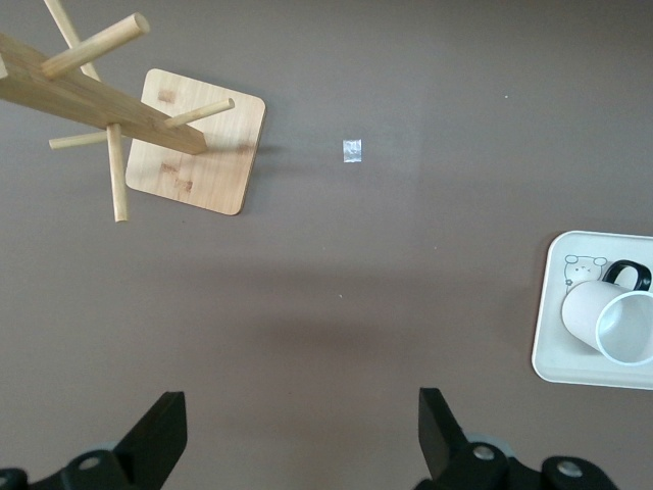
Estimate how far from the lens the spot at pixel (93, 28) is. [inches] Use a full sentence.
The spot at pixel (93, 28) is at a depth of 20 inches.
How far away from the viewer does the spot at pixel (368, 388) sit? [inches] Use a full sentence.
The range from the camera to the spot at pixel (368, 388) is 23 inches.
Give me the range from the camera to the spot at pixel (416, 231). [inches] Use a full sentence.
The image puts the spot at pixel (416, 231) at a depth of 21 inches.
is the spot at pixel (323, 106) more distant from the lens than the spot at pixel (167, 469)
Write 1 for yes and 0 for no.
1
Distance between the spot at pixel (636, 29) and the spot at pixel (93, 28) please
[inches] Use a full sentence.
The spot at pixel (636, 29) and the spot at pixel (93, 28) sit about 28 inches from each other.
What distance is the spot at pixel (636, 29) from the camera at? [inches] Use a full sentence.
The depth at the spot at pixel (636, 29) is 20 inches.
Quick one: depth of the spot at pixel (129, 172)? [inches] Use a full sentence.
Measured from the camera, the spot at pixel (129, 172) is 21 inches away.
